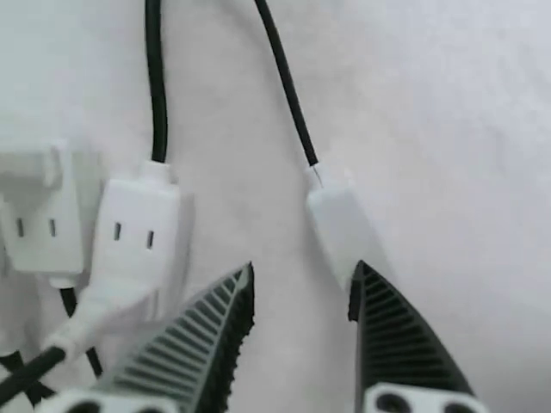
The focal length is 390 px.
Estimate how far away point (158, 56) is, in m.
0.123
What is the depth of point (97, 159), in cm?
13.6
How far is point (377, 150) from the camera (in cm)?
13.2
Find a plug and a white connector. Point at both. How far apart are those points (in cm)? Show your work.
Plug: at (50, 180), depth ≈ 12.5 cm
White connector: at (349, 240), depth ≈ 13.8 cm
Gap across the image ≈ 10.0 cm
Depth gap = 13.8 - 12.5 = 1.3 cm
Distance = sqrt(gap across the image^2 + depth gap^2) = sqrt(10.0^2 + 1.3^2) = 10.1 cm
